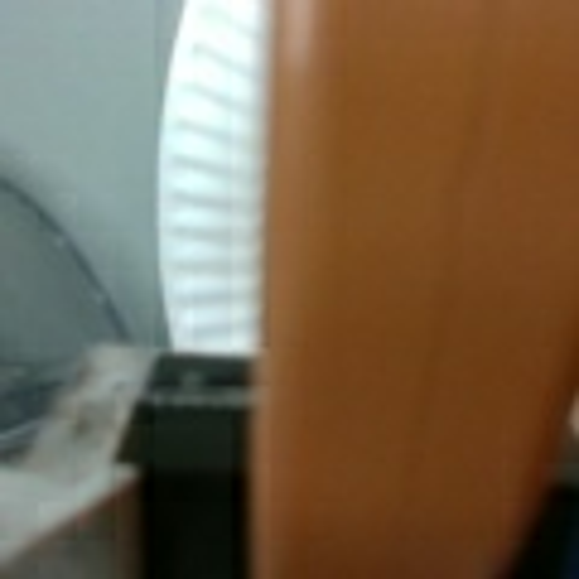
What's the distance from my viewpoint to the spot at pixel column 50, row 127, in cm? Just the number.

25.1

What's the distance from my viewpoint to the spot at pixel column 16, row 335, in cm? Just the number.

27.2

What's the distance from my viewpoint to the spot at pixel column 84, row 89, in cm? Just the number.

23.7

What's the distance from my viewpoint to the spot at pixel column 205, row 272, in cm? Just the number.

18.9

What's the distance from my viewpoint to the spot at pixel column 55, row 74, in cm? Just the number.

24.5

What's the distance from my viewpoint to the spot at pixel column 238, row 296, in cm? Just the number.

18.8

